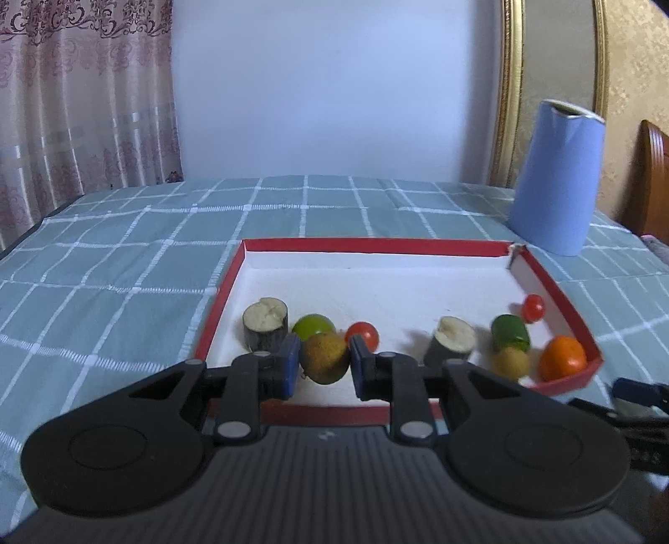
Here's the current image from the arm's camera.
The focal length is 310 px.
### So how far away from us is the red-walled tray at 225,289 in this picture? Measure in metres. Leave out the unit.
0.256

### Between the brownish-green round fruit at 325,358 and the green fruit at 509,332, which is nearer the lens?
brownish-green round fruit

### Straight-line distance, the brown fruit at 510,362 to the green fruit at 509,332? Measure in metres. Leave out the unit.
0.030

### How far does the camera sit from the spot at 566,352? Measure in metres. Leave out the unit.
0.184

